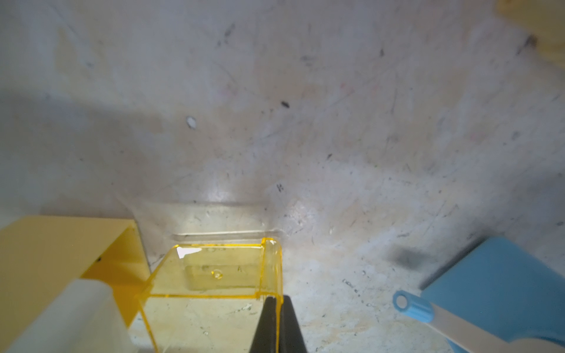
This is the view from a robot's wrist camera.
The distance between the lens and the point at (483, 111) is 82 millimeters.
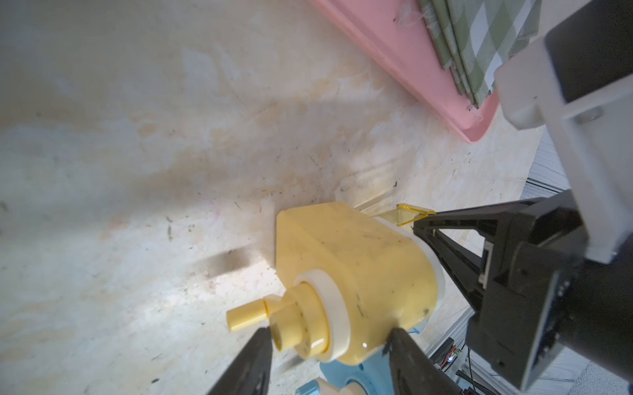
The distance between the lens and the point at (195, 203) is 108 millimeters.
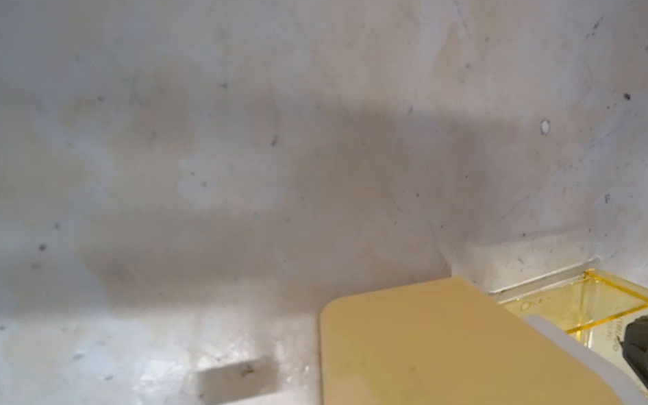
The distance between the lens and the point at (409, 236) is 142 millimeters.
